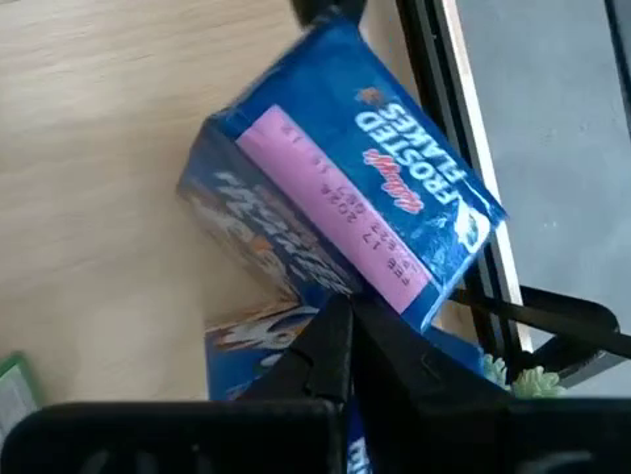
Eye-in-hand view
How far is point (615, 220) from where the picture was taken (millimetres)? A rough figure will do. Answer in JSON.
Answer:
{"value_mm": 1410}
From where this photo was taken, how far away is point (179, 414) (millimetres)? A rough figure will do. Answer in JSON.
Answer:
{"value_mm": 34}
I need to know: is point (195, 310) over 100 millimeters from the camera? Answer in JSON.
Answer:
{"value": true}
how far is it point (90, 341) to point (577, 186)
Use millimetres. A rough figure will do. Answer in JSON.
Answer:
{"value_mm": 1517}
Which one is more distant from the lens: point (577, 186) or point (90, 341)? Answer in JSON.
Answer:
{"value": "point (577, 186)"}
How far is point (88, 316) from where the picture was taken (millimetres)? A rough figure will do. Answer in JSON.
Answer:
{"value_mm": 195}
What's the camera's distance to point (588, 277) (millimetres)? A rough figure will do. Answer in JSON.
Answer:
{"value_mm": 1385}
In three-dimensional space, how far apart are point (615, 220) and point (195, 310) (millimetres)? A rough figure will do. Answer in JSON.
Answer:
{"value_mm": 1603}
